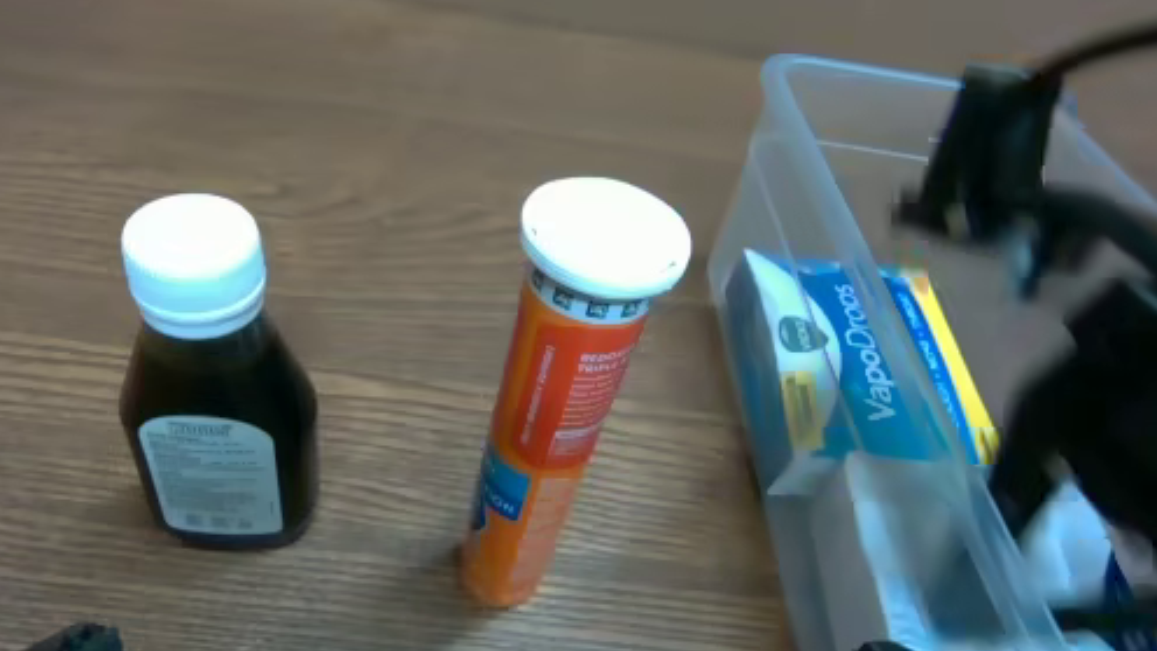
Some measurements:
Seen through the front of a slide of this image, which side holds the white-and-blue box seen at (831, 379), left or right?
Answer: Right.
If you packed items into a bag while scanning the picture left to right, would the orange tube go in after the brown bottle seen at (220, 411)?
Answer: Yes.
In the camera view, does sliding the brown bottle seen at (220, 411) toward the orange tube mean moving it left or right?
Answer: Right.
